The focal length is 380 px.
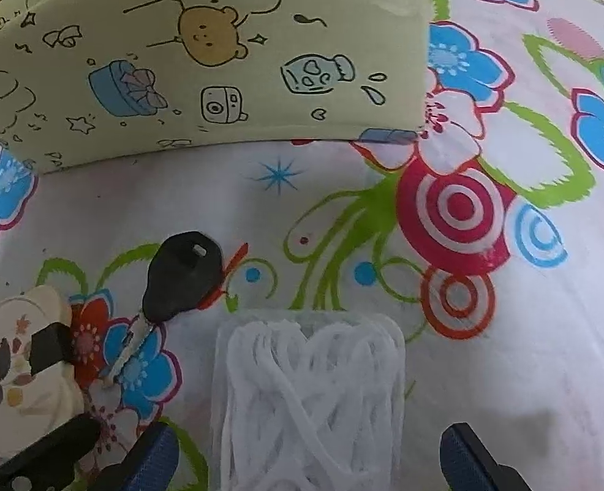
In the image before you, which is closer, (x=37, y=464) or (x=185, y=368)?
(x=37, y=464)

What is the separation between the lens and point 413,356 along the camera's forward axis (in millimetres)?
124

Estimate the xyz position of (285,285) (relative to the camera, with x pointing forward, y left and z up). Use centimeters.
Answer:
(13.9, 0.6, -1.5)

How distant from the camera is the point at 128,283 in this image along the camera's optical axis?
14.8 centimetres

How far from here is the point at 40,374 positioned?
0.120 m

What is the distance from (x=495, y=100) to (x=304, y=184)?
0.360 ft

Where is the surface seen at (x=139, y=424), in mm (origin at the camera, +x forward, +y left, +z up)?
(125, 64, -66)

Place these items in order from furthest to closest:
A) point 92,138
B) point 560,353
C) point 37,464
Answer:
point 92,138, point 560,353, point 37,464

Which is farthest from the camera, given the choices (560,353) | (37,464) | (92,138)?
(92,138)

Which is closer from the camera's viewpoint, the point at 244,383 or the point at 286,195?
the point at 244,383

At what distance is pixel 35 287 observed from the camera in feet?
0.509

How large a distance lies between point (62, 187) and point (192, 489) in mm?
165

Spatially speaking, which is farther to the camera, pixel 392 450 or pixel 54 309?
pixel 54 309

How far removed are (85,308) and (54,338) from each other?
0.073 ft

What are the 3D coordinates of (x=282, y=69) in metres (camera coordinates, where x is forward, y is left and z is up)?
(0.117, 0.007, 0.060)

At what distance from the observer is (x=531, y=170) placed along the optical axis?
0.487ft

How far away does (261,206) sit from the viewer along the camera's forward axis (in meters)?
0.153

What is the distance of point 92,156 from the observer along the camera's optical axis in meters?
0.166

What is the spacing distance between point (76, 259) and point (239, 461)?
0.122 metres

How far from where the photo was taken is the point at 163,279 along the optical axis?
0.472 ft

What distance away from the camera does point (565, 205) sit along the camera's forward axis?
14.1cm

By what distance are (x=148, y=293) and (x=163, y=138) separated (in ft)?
0.223
